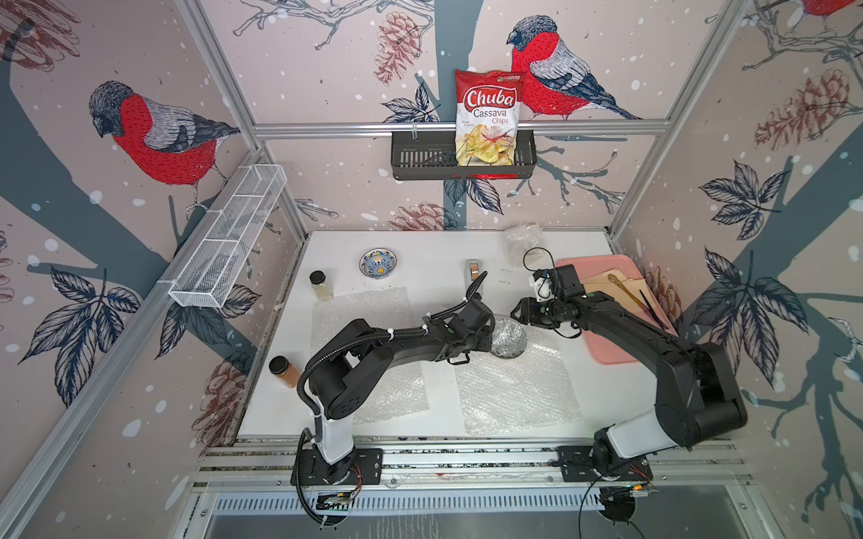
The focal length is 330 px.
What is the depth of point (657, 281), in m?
1.025
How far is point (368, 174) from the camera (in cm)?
109.7
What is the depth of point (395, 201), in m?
1.179
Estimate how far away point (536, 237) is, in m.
1.104
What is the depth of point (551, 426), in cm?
80.2
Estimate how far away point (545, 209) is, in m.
1.207
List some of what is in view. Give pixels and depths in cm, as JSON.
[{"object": "glass jar black lid", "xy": [323, 293], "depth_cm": 102.1}, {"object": "blue yellow patterned bowl", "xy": [376, 263], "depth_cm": 111.9}, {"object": "gold spoon", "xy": [611, 276], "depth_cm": 107.9}]
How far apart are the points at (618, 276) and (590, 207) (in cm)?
27.8
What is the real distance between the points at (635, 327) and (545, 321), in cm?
25.8
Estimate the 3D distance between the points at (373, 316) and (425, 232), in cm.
40.8
